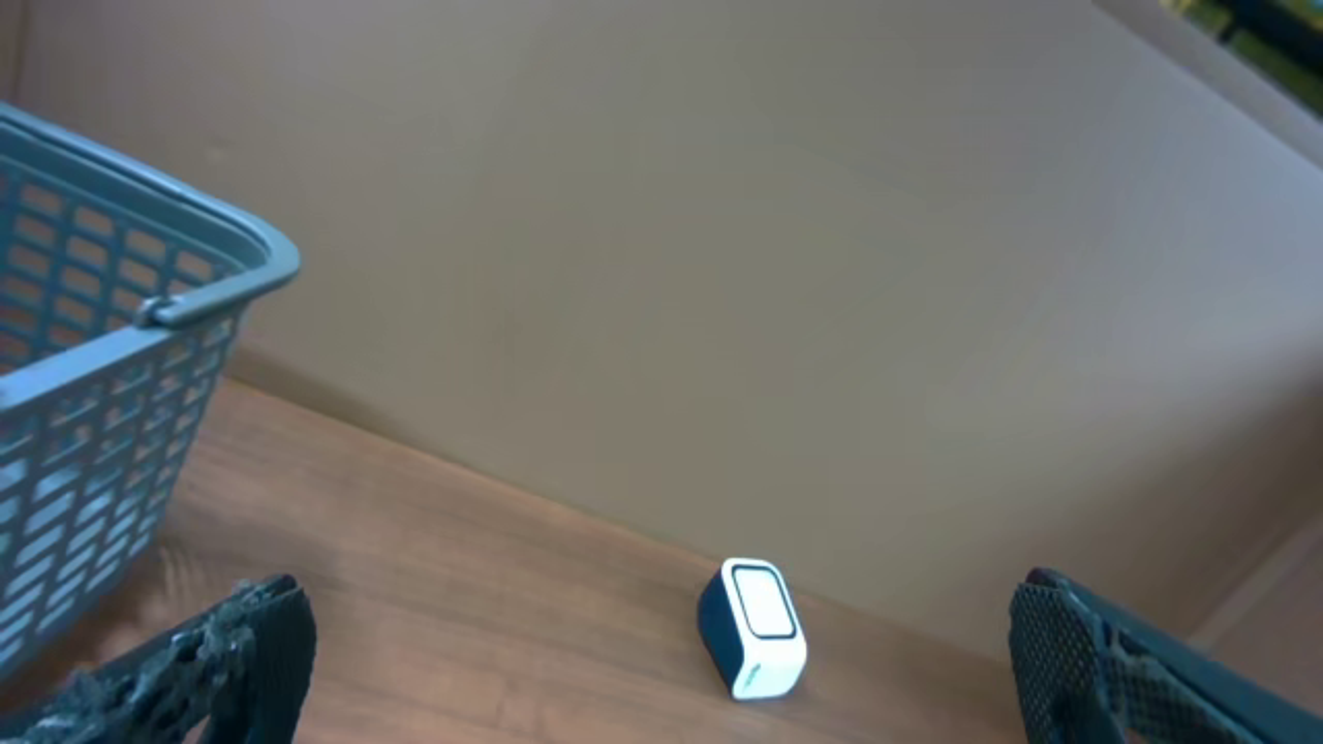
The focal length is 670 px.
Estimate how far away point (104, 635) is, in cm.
45.4
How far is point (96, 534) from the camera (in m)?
0.38
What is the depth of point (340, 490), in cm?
68.2
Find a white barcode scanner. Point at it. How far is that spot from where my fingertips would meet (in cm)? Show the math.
Where the fingertips would meet: at (656, 611), depth ≈ 9.5 cm
White barcode scanner: at (751, 629), depth ≈ 68.3 cm
Forward = object depth − fingertip depth = 68.3 − 9.5 = 58.8 cm
Right of the fingertips ≈ 9.0 cm
Down from the fingertips ≈ 22.7 cm
Total distance = √(forward² + right² + down²) = √(58.8² + 9.0² + 22.7²) = 63.7 cm
